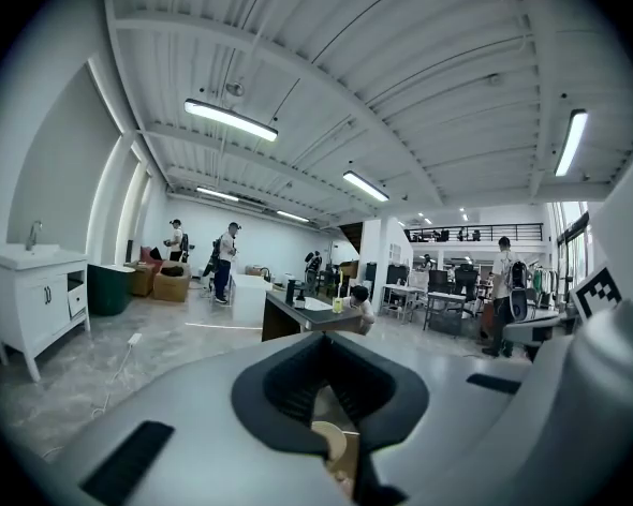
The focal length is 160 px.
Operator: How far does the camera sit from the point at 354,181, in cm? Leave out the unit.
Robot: 258
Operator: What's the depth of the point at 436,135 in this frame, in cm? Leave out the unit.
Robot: 151
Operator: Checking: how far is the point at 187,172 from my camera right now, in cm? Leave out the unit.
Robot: 318
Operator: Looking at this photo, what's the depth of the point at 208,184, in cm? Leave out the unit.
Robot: 375
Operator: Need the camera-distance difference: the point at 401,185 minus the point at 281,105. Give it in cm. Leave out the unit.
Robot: 145
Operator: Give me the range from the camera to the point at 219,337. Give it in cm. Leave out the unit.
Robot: 172
